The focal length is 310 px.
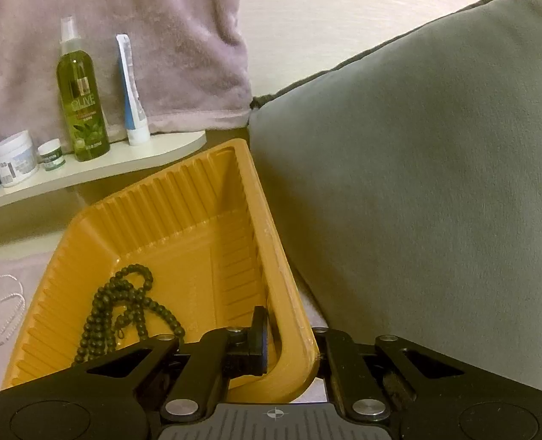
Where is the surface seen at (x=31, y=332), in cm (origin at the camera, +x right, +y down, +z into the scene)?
(-15.7, 7.0, 15.3)

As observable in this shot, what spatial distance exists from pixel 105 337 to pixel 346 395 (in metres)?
0.209

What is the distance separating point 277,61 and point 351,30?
0.121 meters

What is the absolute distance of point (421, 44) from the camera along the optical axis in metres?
0.169

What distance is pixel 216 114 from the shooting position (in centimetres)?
37.4

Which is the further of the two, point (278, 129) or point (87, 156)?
point (87, 156)

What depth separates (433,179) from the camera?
161 mm

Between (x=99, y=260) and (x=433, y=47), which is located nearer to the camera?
(x=433, y=47)

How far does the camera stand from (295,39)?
15.38 inches

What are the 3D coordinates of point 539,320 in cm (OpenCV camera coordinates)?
(14.3, 5.1, 11.7)

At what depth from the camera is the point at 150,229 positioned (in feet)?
0.966

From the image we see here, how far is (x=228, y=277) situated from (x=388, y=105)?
163 mm

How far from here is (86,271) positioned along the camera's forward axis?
0.244 meters

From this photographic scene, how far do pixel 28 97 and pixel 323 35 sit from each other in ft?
1.346

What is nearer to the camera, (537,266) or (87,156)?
(537,266)

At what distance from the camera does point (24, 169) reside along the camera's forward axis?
0.307m

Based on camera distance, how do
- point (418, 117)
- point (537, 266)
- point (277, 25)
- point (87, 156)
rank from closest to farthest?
point (537, 266) → point (418, 117) → point (87, 156) → point (277, 25)

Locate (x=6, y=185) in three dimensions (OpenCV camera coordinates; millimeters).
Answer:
(-339, -50, 300)

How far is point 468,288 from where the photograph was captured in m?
0.147

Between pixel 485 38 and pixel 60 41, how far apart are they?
0.423m

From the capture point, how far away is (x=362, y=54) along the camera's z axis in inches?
9.61

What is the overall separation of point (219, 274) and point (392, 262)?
4.92 inches

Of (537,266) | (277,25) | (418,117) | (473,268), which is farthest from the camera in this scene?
(277,25)
